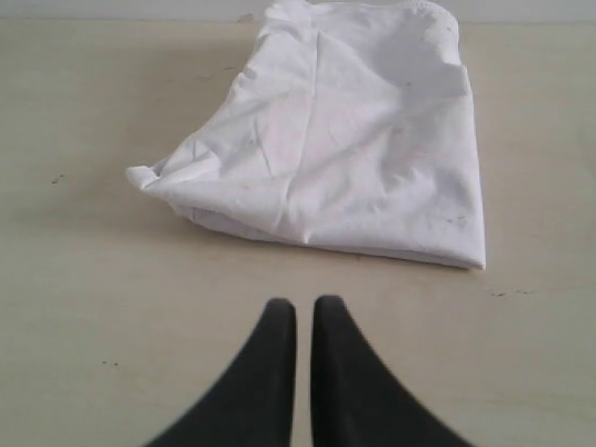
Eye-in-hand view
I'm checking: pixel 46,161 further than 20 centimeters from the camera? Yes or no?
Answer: Yes
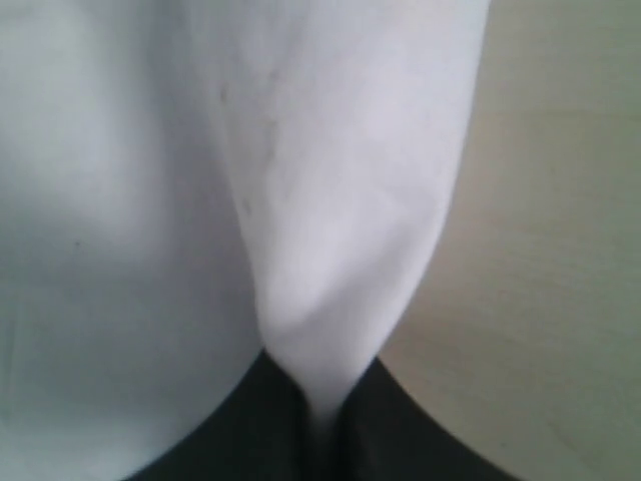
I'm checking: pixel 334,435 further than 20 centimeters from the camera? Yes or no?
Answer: No
